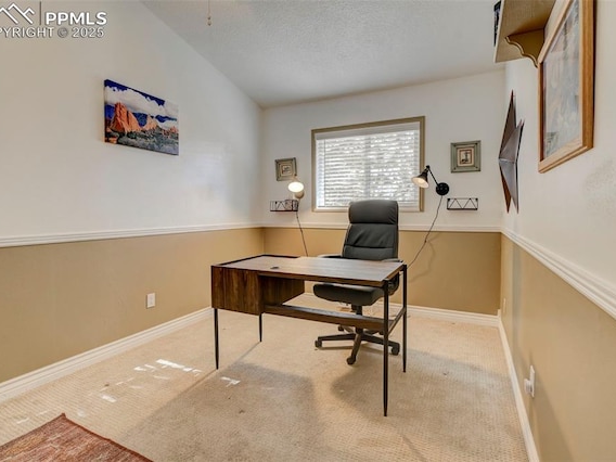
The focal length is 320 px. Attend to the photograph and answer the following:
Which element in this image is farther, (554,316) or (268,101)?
(268,101)

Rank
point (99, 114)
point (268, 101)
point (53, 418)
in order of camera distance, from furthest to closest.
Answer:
1. point (268, 101)
2. point (99, 114)
3. point (53, 418)

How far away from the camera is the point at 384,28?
8.44 ft

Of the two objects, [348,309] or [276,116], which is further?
[276,116]

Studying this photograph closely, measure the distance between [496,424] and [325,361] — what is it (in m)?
1.11

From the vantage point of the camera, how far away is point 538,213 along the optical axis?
1.39 metres

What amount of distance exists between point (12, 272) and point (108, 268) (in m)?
0.59

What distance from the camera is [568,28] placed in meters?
0.92

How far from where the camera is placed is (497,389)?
1.94 metres

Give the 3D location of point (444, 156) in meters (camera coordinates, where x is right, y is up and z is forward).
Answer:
(1.37, 0.74, 3.19)

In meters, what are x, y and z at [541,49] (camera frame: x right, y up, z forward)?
(0.94, 0.73, 1.26)

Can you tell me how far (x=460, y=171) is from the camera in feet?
10.2

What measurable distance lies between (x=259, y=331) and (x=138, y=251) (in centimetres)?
121

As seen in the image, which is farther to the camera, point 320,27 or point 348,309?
point 348,309

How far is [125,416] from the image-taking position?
1769mm

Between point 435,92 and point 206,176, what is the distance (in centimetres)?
247

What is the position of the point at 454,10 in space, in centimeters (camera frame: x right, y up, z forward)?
(108, 161, 233)

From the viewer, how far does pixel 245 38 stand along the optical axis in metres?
2.90

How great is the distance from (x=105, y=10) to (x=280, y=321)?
2915 millimetres

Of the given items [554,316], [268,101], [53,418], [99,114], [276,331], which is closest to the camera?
[554,316]

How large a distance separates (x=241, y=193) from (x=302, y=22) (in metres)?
1.92

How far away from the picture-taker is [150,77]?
9.06 feet

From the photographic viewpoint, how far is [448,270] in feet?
10.5
